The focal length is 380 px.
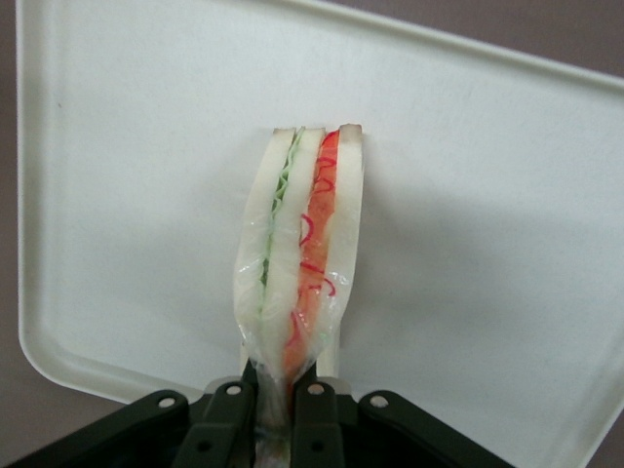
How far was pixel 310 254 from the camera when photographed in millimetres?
147

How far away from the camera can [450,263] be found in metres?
0.218

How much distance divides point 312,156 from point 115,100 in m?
0.121

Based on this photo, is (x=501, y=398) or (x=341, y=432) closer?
(x=341, y=432)

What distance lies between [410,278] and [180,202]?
14.4 cm

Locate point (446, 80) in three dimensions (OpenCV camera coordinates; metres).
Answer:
(0.066, -0.080, 0.190)

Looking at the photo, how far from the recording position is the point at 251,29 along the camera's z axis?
19.2cm

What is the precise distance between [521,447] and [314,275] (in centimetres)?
21.5

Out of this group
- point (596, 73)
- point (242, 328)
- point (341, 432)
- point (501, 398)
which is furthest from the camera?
point (501, 398)

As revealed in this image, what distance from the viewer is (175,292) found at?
243mm

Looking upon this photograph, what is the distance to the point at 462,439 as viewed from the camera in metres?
0.094

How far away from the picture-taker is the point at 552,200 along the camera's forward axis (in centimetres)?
20.1

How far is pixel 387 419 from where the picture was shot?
0.101 meters

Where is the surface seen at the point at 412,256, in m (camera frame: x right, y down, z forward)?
(0.057, 0.010, 0.219)

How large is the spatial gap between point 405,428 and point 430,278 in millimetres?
134

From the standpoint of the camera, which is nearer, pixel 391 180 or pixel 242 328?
pixel 242 328

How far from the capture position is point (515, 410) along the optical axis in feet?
0.796
